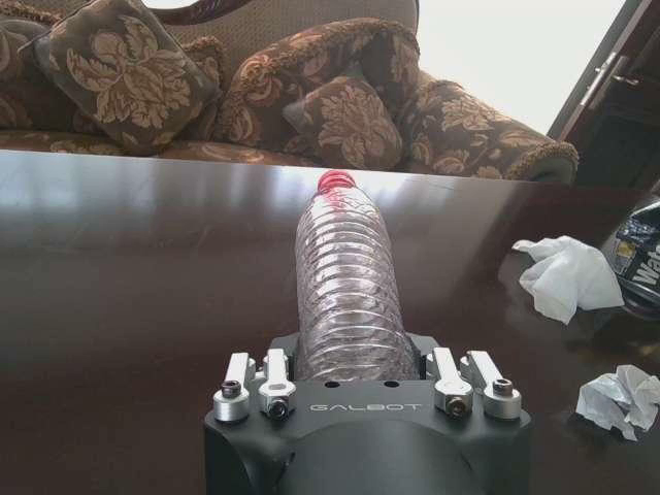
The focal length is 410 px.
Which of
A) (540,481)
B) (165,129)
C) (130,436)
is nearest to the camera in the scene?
(130,436)

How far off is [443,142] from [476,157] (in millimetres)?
152

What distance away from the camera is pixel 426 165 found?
140.3cm

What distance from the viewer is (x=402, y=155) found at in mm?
1466

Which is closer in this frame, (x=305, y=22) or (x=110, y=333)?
(x=110, y=333)

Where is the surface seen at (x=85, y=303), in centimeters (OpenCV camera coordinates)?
(-13.6, 2.9, 22.2)

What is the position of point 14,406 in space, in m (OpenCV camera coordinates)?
(-0.135, 0.066, 0.171)

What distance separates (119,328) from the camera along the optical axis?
0.708ft

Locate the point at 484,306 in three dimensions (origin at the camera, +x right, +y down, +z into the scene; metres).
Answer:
(0.120, 0.044, 0.320)

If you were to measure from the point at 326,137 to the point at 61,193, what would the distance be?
3.496ft

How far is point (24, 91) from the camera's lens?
1.008 m

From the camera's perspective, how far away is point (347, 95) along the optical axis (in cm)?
131.9

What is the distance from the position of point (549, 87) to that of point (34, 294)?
7.701ft

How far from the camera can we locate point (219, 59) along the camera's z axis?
1.278 metres

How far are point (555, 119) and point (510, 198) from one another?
1.812 m

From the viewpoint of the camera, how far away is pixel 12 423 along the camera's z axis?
166 mm

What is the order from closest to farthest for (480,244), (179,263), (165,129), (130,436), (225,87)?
(130,436) < (179,263) < (480,244) < (165,129) < (225,87)

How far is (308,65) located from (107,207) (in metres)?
1.198

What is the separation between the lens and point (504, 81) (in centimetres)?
223.0

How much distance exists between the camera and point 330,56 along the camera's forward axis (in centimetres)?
134.8

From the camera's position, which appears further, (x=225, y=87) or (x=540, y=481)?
(x=225, y=87)

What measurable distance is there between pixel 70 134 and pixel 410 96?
1122mm

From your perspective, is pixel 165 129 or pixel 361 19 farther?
pixel 361 19
